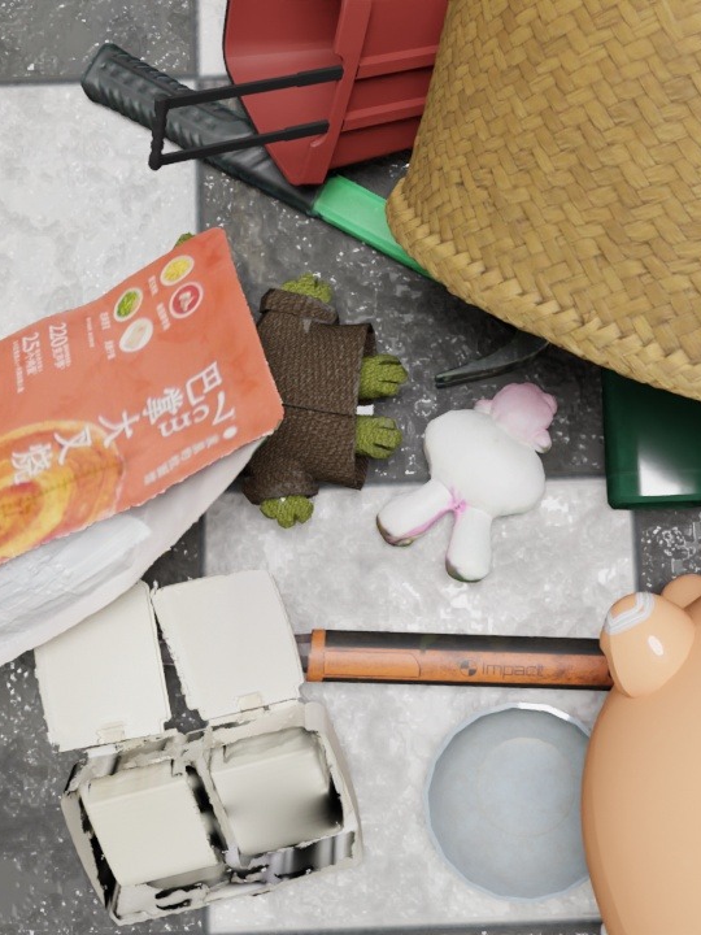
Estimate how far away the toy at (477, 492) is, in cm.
67.4
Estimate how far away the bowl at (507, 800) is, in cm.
65.0
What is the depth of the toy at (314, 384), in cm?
65.7
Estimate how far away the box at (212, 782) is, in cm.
62.7
